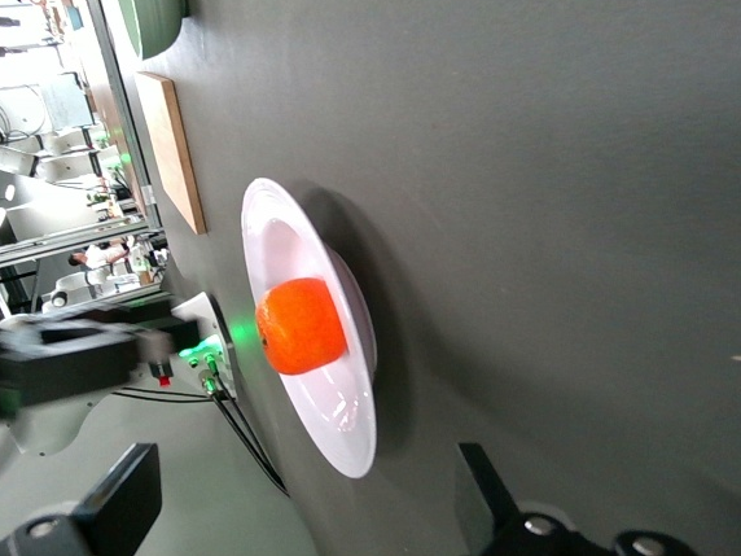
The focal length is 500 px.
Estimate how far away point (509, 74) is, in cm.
16.5
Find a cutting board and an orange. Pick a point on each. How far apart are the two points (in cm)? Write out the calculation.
Cutting board: at (158, 93), depth: about 74.3 cm
Orange: at (298, 323), depth: about 32.0 cm
Difference in the image plane: about 38.7 cm
Depth difference = 74.3 - 32.0 = 42.3 cm
Total distance = sqrt(difference in the image plane^2 + depth difference^2) = sqrt(38.7^2 + 42.3^2) = 57.3 cm
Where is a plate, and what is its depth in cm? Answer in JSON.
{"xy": [330, 397], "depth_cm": 38.9}
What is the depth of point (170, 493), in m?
0.857
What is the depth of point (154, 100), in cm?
80.8
